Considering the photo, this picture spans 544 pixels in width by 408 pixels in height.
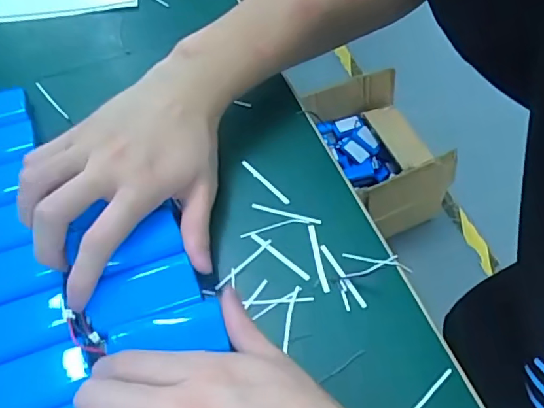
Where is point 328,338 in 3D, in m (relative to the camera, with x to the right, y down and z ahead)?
(0.035, 0.084, 0.319)

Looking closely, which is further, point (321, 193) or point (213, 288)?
point (321, 193)

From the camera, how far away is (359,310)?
327mm

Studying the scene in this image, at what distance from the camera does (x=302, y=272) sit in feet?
1.12

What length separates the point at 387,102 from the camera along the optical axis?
1108mm

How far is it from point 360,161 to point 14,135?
0.78 metres

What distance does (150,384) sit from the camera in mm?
254

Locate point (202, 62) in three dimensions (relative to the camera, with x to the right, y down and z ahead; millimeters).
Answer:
(-48, -97, 356)

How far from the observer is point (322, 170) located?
38.7cm

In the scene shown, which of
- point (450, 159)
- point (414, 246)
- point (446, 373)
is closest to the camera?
point (446, 373)

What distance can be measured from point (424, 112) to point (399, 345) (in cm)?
86.4

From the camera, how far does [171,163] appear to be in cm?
33.0

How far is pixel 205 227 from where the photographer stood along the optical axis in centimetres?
33.3

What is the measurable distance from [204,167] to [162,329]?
0.352 feet

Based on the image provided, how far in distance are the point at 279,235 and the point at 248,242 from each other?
0.02 metres

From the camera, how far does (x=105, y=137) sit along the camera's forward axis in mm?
332

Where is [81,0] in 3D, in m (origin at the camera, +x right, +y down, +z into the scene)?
(-0.215, -0.230, 0.586)

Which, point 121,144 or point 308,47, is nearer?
point 121,144

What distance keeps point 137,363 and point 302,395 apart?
85mm

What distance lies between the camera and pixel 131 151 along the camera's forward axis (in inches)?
12.77

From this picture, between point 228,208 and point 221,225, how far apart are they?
15mm

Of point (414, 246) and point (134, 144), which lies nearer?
point (134, 144)

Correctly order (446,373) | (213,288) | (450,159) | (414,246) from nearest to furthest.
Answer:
(446,373) → (213,288) → (450,159) → (414,246)
